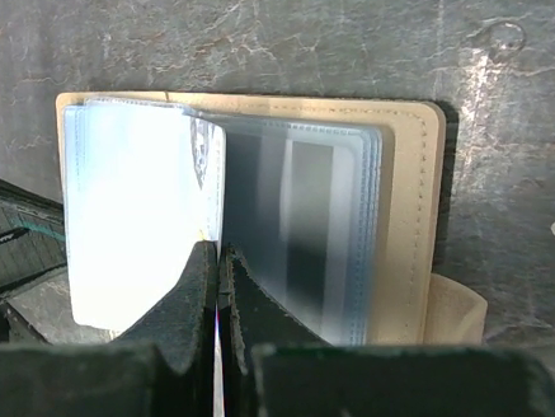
1. What's the depth to pixel [217, 271]?
Approximately 12.3 centimeters.
2. Pixel [262, 106] vs pixel [475, 263]: is the first one farther from the camera? Return a boolean.
True
3. Is pixel [371, 294] more remote from the camera than pixel [291, 332]? Return a boolean.
True
4. Looking at this photo, is pixel [333, 55] or pixel [10, 328] farther from where the picture was taken?
Pixel [10, 328].
